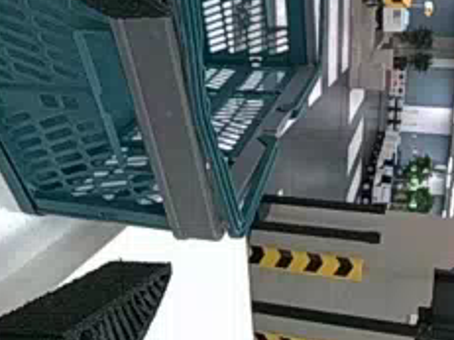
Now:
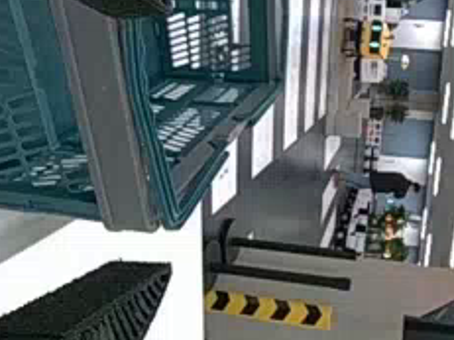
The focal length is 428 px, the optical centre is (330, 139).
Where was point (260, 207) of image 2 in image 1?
[288, 163]
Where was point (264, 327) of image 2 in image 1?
[298, 279]
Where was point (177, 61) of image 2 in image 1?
[215, 46]
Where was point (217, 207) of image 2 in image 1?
hidden
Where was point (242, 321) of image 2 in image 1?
[277, 273]
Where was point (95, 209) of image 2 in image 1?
[164, 221]
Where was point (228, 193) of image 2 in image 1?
hidden
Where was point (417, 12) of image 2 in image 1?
out of view
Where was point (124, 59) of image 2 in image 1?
[188, 85]
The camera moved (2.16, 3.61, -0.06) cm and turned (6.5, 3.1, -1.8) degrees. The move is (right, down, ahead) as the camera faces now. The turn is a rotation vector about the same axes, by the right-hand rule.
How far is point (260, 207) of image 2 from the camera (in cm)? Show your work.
In image 1: (288, 163)
Lens distortion: small
Corrected for the turn = (288, 163) rotated by (-6.5, -3.1, 1.8) degrees = (262, 211)
Disparity in y = 211 − 207 = 4 px, too small to triangulate
Depth ≈ 363.4 cm
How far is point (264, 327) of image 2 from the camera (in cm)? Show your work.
In image 1: (298, 279)
Lens distortion: small
Corrected for the turn = (298, 279) rotated by (-6.5, -3.1, 1.8) degrees = (267, 335)
Disparity in y = 335 − 327 = 8 px, too small to triangulate
Depth ≈ 256.3 cm
